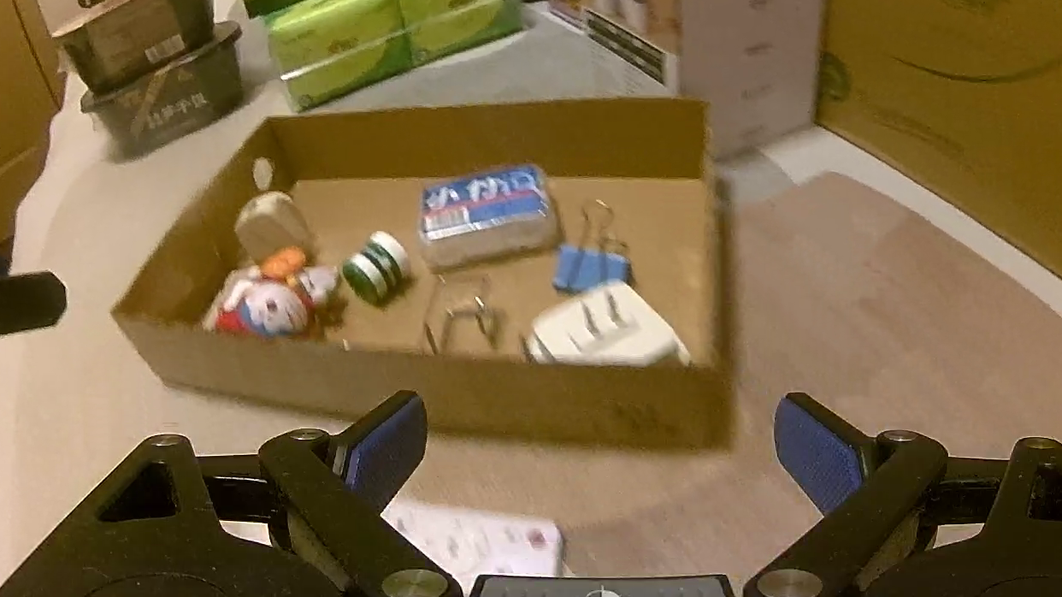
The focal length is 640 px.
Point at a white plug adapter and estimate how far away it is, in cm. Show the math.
Pixel: (607, 336)
Endpoints: (534, 321), (671, 326)
Size in pixels = sqrt((671 - 534)^2 + (326 - 321)^2) = 137 px
Physical size ≈ 6.7 cm
Depth = focal length * physical size / size in pixels = 640 * 6.7 / 137 = 31.3 cm
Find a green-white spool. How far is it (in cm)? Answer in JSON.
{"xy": [376, 268], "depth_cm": 35.2}
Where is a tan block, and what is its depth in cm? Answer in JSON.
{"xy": [274, 225], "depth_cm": 36.6}
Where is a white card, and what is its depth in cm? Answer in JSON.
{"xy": [474, 536], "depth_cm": 24.4}
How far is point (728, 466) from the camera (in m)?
0.27
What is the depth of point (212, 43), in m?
0.56
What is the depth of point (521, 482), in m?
0.28
